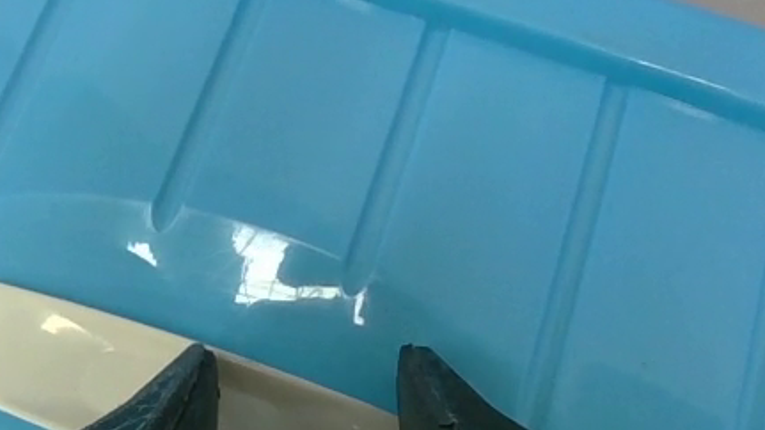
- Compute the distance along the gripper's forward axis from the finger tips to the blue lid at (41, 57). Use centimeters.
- Something like 6.4 centimeters.
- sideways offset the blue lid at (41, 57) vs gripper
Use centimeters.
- Probably 6.1 centimeters left.
